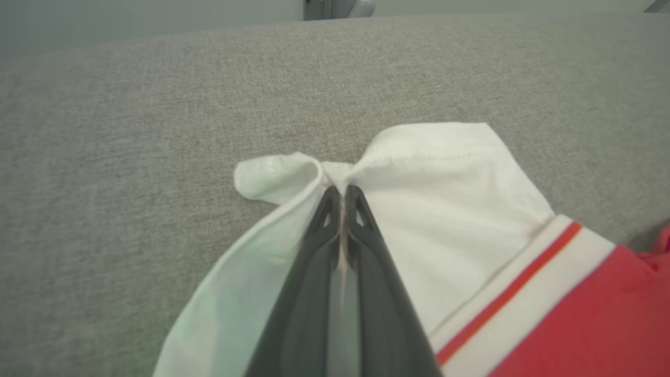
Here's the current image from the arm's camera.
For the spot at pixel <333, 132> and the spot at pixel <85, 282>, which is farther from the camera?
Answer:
The spot at pixel <333, 132>
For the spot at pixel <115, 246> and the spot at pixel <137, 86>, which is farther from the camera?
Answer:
The spot at pixel <137, 86>
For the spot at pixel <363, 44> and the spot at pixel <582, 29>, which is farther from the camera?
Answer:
The spot at pixel <582, 29>
